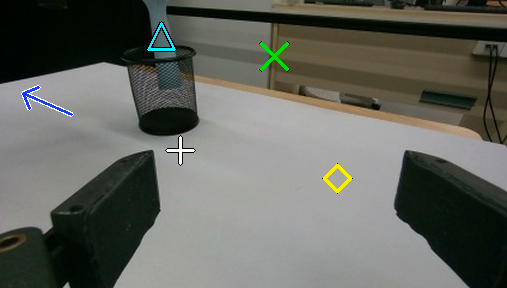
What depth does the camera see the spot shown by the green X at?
1.519 m
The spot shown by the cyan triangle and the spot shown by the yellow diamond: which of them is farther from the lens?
the spot shown by the cyan triangle
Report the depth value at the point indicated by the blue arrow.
0.453 m
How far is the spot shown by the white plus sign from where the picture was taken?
0.309 m
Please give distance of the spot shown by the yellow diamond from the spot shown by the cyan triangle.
0.272 m
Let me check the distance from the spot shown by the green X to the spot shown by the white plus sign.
1.331 m
